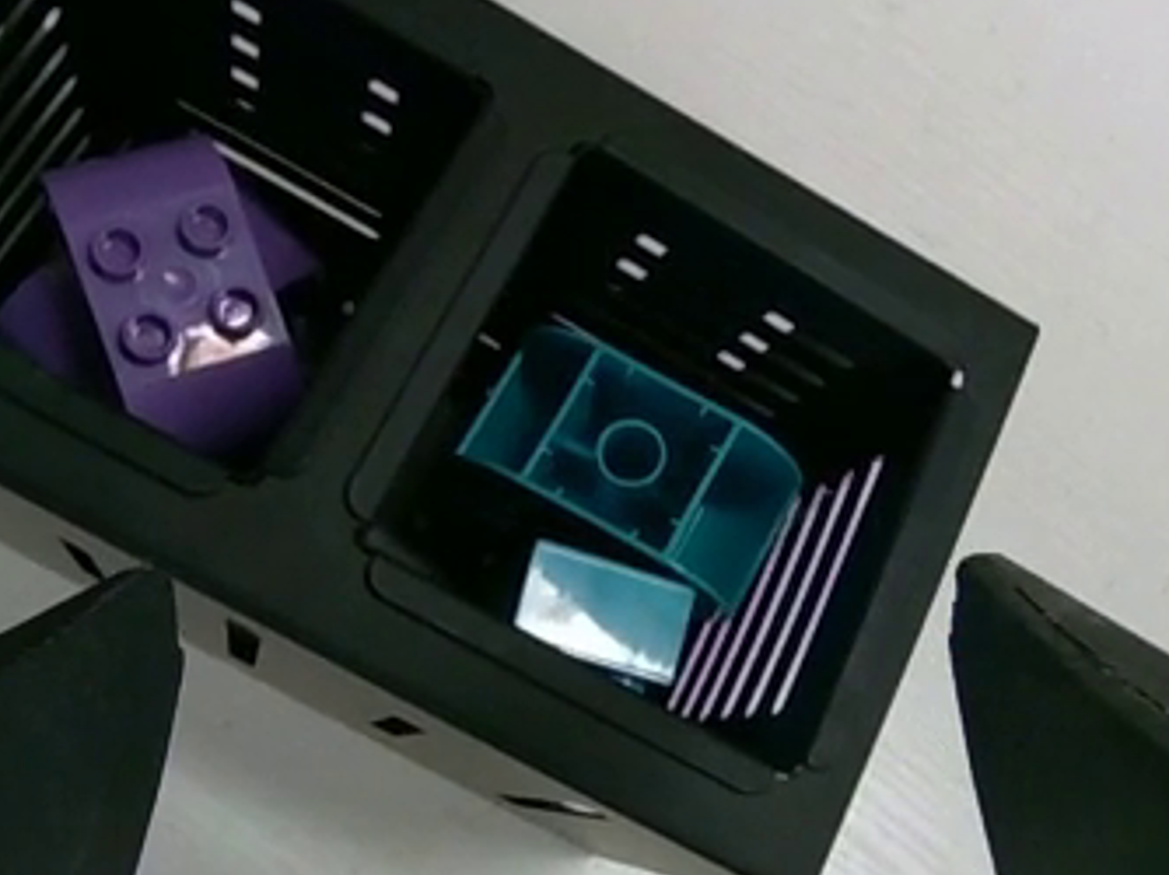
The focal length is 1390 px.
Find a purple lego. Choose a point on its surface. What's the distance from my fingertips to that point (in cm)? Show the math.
Where the fingertips would meet: pixel (564, 595), depth: about 14.9 cm
Purple lego: pixel (159, 232), depth: about 25.0 cm
Ahead = object depth - fingertip depth = 25.0 - 14.9 = 10.1 cm
Right of the fingertips: about -7.7 cm
Down from the fingertips: about -5.2 cm
Total distance = sqrt(ahead^2 + right^2 + down^2) = sqrt(10.1^2 + (-7.7)^2 + (-5.2)^2) = 13.7 cm
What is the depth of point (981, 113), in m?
0.407
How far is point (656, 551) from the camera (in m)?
0.251
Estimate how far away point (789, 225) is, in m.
0.232
